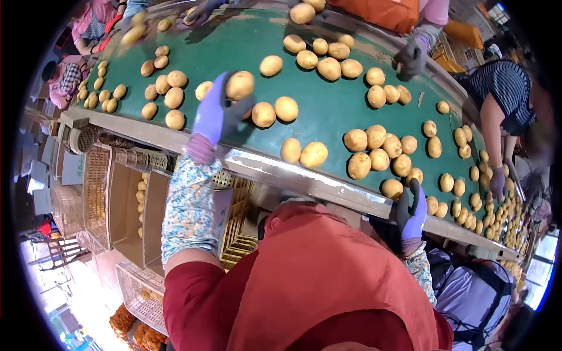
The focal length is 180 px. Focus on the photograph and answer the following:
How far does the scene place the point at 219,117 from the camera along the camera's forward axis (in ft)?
0.818

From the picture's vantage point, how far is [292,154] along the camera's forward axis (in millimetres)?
377

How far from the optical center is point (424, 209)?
324 millimetres

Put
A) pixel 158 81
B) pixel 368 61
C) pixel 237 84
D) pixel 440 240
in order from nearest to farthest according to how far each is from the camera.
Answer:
pixel 237 84, pixel 158 81, pixel 368 61, pixel 440 240

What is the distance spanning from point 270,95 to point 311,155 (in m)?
0.197

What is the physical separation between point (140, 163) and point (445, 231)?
1330 mm

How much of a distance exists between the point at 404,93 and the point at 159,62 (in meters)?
0.720

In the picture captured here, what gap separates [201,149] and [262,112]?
171 mm

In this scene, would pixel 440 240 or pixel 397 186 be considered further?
pixel 440 240

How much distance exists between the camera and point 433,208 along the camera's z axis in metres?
0.396

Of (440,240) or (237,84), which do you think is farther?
(440,240)

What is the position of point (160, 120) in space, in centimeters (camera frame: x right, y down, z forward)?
(-35.9, -17.4, 38.2)

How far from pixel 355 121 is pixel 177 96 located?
1.522ft

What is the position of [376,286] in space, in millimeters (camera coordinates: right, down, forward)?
(116, 138, 190)

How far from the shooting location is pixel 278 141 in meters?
0.414

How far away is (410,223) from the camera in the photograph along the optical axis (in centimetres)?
32.4

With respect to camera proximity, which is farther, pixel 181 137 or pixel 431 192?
pixel 431 192

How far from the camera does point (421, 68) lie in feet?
1.100

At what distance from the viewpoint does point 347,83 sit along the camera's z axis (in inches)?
16.19

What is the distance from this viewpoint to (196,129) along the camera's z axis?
256mm

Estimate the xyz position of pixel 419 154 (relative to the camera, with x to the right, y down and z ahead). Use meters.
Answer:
(0.387, -0.086, 0.428)

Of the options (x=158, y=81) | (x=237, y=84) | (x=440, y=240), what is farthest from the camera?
(x=440, y=240)

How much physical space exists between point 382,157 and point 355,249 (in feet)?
0.746
